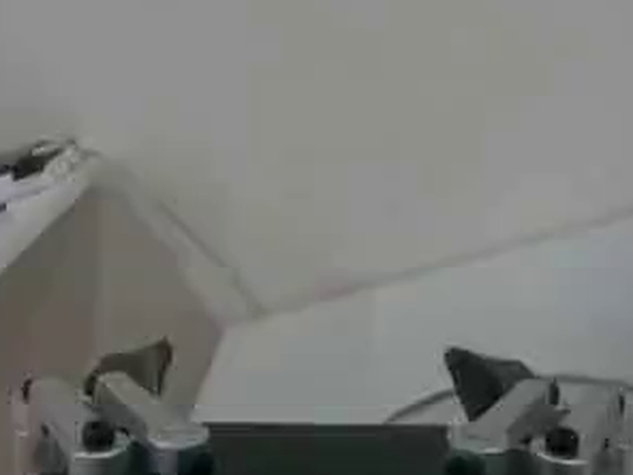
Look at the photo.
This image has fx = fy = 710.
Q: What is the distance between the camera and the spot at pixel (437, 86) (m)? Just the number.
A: 0.621
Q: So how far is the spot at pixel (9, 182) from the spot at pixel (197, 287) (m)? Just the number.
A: 0.215
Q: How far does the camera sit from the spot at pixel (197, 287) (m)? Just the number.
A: 0.729
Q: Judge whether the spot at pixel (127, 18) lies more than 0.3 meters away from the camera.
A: yes
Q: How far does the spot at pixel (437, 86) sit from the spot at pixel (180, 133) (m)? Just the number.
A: 0.244
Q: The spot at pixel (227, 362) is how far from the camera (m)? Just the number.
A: 0.671
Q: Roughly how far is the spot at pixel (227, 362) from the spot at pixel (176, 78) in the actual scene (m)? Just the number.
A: 0.271
